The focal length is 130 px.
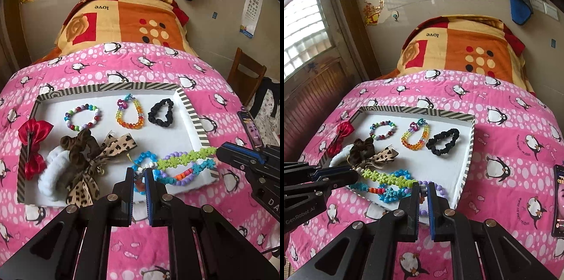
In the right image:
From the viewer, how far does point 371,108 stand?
14.33 inches

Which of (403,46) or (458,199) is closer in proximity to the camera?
(458,199)

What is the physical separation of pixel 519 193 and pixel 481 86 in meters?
0.301

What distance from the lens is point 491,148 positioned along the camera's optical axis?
0.814ft

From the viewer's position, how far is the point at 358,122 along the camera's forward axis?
1.207 feet

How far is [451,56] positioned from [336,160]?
489mm

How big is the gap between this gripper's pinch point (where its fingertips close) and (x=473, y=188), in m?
0.123

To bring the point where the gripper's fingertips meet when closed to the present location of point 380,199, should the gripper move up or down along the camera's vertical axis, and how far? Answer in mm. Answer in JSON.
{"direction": "down", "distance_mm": 55}

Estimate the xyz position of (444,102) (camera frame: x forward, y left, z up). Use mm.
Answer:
(346, -55, 101)

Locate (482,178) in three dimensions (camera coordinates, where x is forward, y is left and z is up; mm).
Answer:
(213, -105, -67)

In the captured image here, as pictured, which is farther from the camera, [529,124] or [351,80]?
[351,80]

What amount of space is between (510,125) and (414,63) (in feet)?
1.334

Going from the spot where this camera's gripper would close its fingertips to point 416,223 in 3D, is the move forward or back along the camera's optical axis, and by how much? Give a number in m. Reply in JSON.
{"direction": "back", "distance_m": 0.059}

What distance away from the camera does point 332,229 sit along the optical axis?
17.6cm

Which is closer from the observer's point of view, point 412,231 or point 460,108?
point 412,231

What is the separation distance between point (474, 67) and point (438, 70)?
0.129m

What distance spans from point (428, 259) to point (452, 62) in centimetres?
53.9

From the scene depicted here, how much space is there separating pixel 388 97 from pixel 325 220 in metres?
0.405

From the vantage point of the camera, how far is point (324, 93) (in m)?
0.512

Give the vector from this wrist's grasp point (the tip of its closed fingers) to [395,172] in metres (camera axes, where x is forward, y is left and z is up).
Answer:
(0.111, 0.050, -0.012)

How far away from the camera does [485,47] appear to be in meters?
0.376

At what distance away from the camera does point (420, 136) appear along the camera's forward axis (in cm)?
29.6

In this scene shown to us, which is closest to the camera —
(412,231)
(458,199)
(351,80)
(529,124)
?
(412,231)

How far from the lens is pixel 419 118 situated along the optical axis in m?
0.330

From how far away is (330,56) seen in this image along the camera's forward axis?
461 millimetres

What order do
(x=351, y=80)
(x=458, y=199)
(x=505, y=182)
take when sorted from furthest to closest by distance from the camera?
(x=351, y=80)
(x=505, y=182)
(x=458, y=199)

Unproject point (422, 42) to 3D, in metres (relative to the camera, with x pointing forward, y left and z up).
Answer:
(0.452, 0.002, 0.420)
